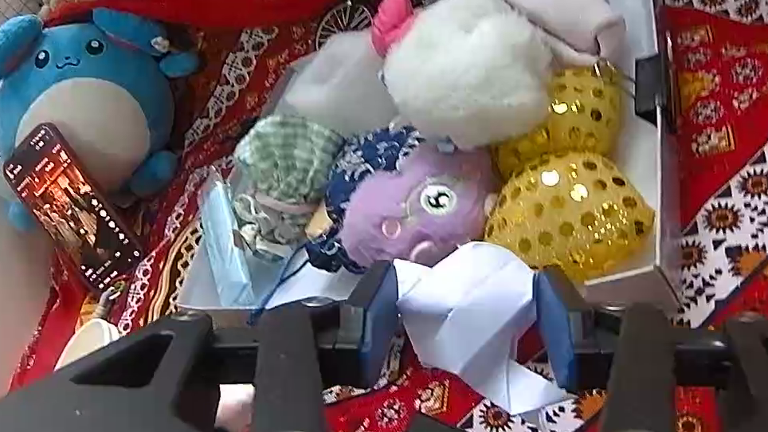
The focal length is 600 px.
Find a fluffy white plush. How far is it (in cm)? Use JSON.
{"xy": [470, 72], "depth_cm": 24.9}
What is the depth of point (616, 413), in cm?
6.4
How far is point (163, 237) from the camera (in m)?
0.493
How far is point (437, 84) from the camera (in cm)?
25.6
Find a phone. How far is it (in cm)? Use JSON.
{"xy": [45, 174], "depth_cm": 45.8}
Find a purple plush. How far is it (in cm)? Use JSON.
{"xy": [417, 214], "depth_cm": 25.1}
